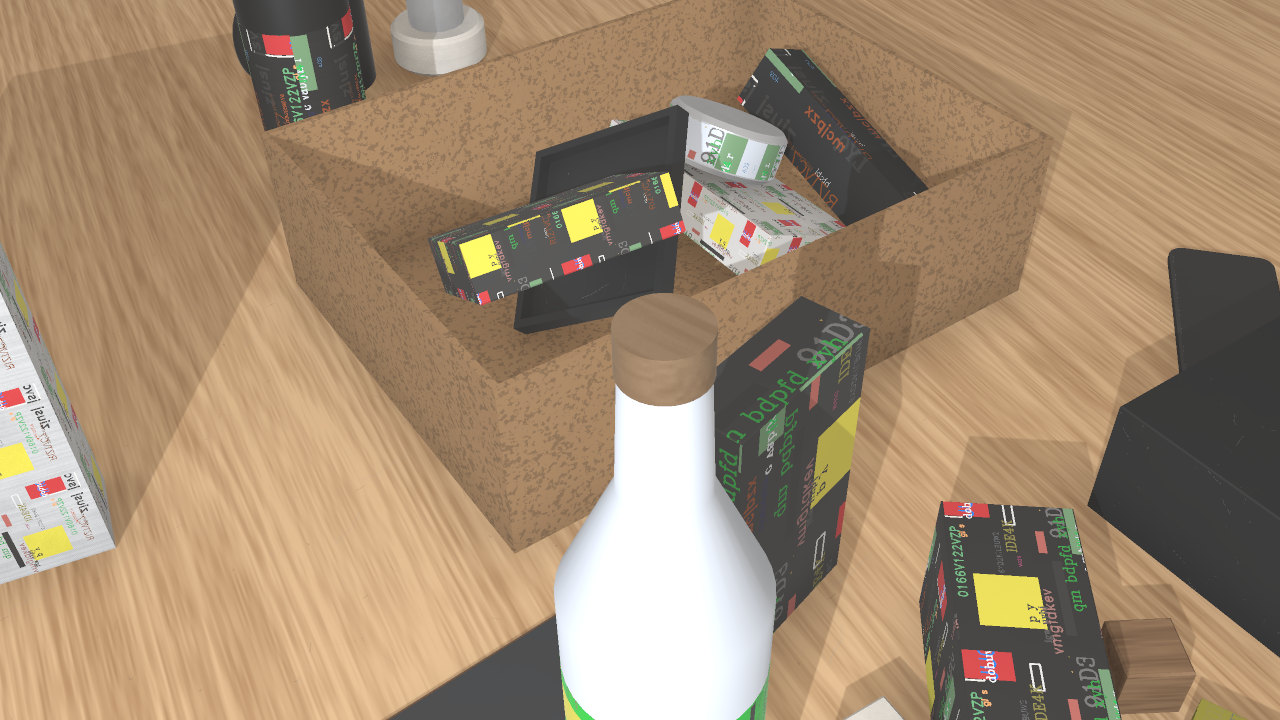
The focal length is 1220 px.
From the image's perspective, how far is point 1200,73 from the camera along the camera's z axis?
1067 mm

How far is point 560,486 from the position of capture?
2.170 feet

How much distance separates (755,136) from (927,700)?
0.384 meters

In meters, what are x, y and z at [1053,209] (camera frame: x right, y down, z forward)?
(0.308, -0.112, 0.913)

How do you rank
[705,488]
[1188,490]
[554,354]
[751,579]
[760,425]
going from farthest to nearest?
1. [554,354]
2. [1188,490]
3. [760,425]
4. [751,579]
5. [705,488]

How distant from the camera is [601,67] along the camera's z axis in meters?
0.906

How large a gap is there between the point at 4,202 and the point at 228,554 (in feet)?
1.437

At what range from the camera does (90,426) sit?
751mm

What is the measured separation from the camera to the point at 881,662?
61.4 cm

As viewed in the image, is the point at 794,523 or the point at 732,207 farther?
the point at 732,207

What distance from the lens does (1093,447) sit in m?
0.725

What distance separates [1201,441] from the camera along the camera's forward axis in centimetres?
61.9

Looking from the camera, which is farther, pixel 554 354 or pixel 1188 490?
pixel 554 354

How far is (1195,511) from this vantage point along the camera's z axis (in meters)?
0.623

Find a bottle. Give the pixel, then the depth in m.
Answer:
(665, 545), 0.375 m

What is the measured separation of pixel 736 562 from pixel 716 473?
13.0 centimetres

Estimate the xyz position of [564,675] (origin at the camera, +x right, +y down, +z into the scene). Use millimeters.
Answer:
(-26, 111, 430)

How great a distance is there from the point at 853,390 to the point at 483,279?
0.206m
